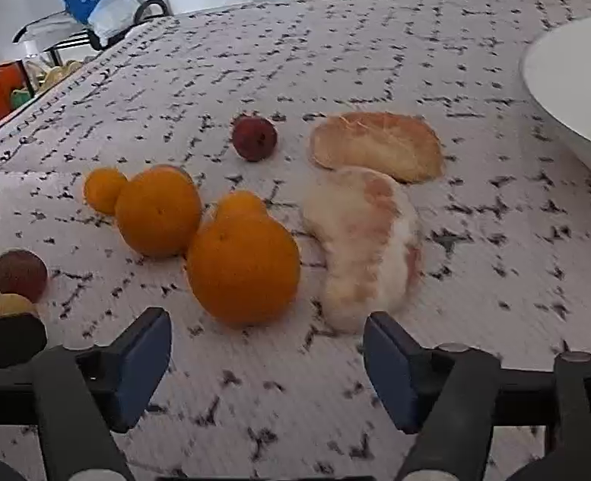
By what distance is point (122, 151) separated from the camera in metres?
0.347

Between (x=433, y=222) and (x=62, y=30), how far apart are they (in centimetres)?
203.3

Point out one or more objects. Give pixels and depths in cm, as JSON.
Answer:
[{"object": "peeled pomelo segment", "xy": [368, 246], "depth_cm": 21.2}]

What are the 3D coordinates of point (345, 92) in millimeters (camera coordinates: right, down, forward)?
(32, -92, 346)

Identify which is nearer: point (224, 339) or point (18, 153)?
point (224, 339)

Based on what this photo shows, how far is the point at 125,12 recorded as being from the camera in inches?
72.64

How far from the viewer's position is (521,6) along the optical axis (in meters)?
0.424

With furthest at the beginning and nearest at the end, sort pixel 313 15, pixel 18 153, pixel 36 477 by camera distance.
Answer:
pixel 313 15 > pixel 18 153 > pixel 36 477

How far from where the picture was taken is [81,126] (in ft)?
1.260

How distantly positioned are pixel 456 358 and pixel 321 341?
109 mm

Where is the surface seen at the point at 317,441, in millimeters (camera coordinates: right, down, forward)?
(7, 61, 166)

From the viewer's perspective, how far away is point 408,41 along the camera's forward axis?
399 millimetres

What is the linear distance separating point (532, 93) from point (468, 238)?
0.242 feet

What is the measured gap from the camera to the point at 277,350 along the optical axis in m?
0.199

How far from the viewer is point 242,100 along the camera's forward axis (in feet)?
1.180

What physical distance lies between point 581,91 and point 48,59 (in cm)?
212.3

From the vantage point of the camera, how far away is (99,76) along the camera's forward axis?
1.604 feet

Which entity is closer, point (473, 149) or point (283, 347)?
point (283, 347)
